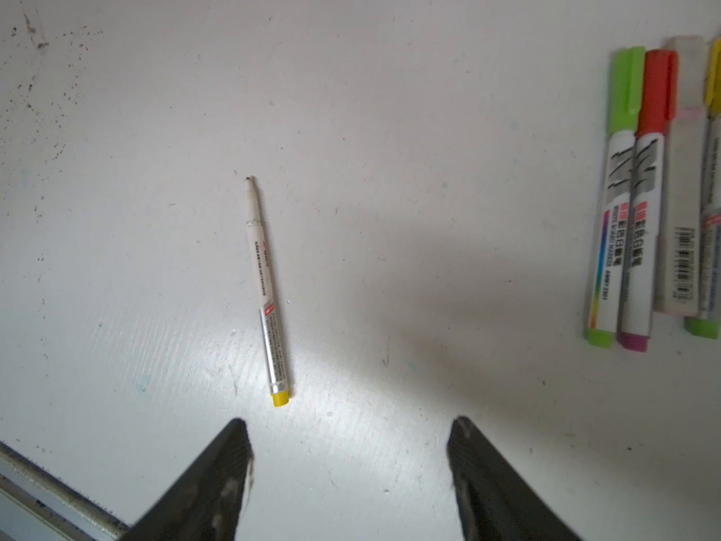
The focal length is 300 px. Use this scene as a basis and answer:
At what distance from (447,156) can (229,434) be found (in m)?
0.169

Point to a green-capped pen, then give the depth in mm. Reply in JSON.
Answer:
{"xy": [617, 197], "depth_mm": 166}

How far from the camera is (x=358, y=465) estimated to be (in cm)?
17.5

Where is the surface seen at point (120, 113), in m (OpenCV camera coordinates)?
(-0.174, -0.106, 0.206)

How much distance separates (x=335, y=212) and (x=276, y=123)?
0.226ft

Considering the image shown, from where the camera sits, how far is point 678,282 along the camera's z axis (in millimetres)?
161

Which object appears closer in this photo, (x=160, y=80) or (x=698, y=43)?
(x=698, y=43)

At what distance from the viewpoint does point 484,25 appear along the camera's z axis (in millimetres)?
185

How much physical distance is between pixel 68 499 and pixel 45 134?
9.49 inches

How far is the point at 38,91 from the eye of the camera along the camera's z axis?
0.215 metres

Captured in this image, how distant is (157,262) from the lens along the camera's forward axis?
19.5cm

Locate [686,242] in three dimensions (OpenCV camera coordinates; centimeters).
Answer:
(16.3, -1.3, 16.3)

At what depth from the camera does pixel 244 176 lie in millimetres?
193

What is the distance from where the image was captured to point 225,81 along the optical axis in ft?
0.654

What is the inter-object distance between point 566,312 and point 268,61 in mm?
230

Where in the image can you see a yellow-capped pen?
(718, 178)

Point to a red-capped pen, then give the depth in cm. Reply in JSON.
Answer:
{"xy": [647, 211], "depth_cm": 16.6}

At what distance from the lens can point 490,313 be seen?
17.4 centimetres

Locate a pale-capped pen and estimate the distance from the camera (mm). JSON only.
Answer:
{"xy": [681, 211], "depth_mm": 164}

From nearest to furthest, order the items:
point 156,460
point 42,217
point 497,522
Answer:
point 497,522, point 156,460, point 42,217

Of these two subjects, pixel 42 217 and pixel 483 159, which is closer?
pixel 483 159
